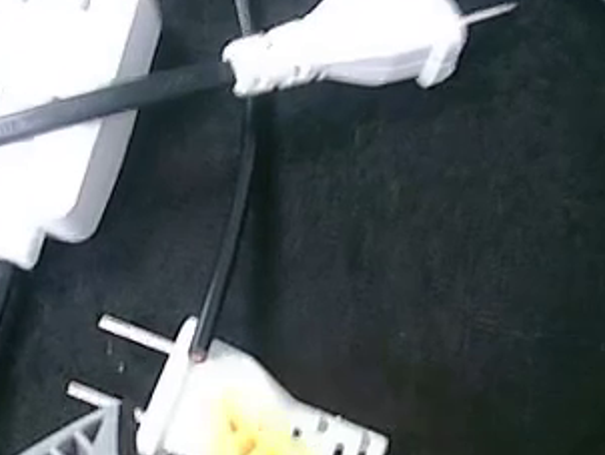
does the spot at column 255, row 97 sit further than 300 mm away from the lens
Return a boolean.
False
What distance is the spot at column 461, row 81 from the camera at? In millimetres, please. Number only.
176
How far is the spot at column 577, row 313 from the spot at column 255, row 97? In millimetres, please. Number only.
70
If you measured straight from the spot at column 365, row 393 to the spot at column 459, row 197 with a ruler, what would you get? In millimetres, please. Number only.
39
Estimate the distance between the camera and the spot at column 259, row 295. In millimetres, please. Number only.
165
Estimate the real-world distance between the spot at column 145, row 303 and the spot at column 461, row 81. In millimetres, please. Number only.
71
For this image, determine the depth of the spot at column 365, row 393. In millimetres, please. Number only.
158
